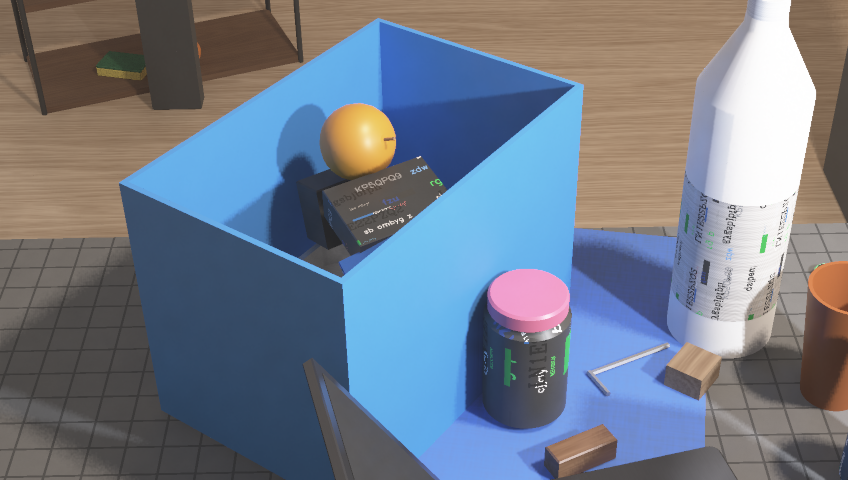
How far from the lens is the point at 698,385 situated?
1040mm

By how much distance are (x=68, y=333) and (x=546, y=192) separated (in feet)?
1.42

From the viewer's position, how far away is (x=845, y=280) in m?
1.02

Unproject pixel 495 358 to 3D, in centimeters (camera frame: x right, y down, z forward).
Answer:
(5.4, 8.9, 98.9)

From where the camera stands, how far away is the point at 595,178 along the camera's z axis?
2.58 m

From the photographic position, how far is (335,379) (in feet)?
2.89

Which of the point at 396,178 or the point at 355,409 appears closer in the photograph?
the point at 355,409

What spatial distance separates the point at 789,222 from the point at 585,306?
20.0 cm

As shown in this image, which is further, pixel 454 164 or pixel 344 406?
pixel 454 164

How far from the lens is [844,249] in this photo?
1.21m

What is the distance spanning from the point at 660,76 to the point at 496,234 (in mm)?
2003

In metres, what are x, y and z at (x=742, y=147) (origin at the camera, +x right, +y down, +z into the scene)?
(0.235, -0.068, 0.966)

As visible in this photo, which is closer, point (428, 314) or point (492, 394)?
point (428, 314)

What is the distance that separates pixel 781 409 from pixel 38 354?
615 mm

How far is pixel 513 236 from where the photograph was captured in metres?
1.01

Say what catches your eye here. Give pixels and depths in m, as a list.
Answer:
- hex key (620, 363): 1.080 m

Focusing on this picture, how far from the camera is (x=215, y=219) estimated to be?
1.01 meters

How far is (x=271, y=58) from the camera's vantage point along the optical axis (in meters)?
2.96
